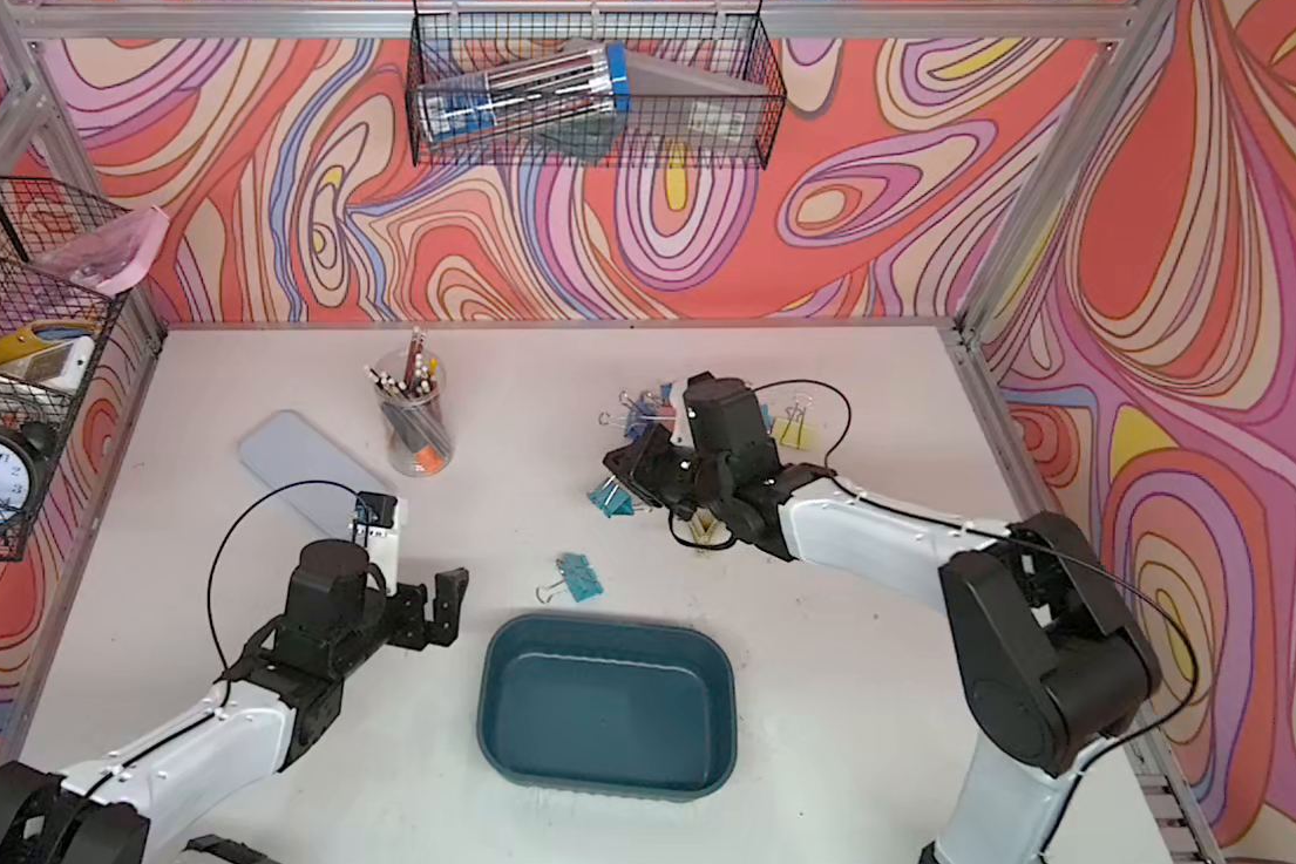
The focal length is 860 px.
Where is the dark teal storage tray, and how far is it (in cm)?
(570, 707), 89.0 cm
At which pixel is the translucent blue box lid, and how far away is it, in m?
(294, 460), 1.063 m
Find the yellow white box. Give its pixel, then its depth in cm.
(59, 354), 76.0 cm
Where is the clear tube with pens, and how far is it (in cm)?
(595, 82), 79.4 cm
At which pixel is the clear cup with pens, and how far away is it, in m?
(414, 413), 0.982 m
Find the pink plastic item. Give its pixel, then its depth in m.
(114, 258), 0.786 m
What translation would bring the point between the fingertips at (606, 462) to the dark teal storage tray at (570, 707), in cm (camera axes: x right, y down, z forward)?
-4.4, 25.0, -6.1
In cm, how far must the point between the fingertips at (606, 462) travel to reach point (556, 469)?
13.3
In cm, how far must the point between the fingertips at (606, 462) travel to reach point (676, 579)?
16.1
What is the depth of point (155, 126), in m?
1.020
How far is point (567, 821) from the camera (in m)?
0.814
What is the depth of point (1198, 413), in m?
0.849
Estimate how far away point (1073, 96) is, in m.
0.999
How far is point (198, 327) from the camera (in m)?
1.260
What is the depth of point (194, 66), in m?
0.968
